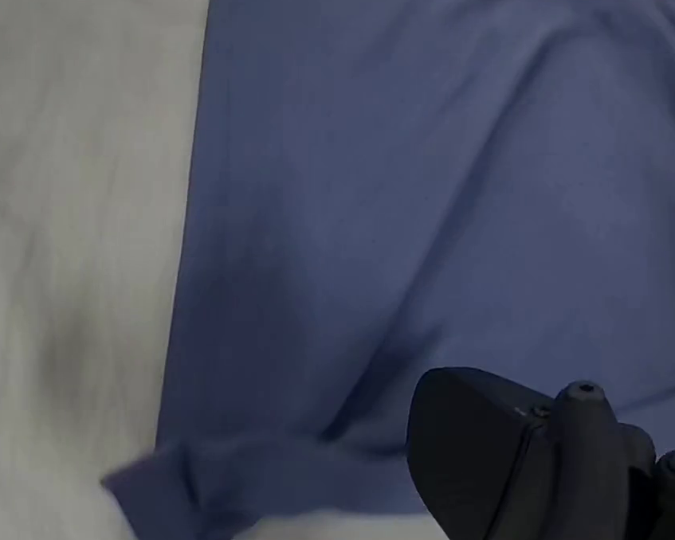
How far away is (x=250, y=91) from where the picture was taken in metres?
0.257

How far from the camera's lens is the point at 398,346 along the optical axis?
0.204 metres

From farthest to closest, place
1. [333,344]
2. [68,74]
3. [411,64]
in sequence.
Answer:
[411,64] → [68,74] → [333,344]

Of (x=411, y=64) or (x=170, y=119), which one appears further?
(x=411, y=64)

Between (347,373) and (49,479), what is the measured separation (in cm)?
12.8

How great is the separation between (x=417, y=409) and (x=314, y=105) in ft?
0.672

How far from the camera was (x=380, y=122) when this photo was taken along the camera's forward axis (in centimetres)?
26.4

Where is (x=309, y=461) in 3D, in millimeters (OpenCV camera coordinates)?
(-6, 74, 169)

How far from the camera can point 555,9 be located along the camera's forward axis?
0.364m

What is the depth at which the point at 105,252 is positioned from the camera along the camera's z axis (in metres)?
0.194

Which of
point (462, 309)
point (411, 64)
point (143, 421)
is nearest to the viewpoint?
point (143, 421)

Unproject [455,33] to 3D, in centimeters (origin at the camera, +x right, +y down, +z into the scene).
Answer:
(10.3, -17.4, 32.0)

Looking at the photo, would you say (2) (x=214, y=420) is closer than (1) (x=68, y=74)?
Yes

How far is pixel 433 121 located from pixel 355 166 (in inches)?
2.63

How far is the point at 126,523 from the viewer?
5.84 inches

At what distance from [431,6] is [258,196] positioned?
240 millimetres

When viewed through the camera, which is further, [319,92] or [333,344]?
[319,92]

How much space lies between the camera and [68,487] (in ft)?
0.485

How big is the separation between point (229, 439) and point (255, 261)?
0.266ft

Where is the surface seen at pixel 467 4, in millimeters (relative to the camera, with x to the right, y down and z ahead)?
(129, -216, 345)

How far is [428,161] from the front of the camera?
0.842 ft

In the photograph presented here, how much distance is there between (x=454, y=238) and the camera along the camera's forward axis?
0.774 feet

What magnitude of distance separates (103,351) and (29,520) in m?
0.081
